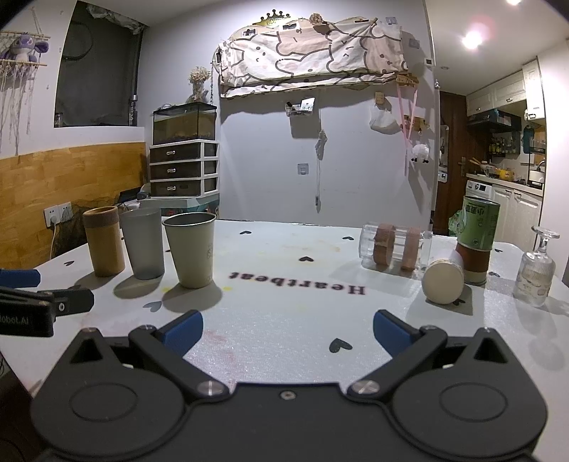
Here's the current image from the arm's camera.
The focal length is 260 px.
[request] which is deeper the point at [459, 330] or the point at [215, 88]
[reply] point at [215, 88]
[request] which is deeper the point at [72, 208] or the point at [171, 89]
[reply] point at [171, 89]
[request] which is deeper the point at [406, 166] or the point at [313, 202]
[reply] point at [313, 202]
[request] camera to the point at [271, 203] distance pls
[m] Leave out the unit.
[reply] 1.38
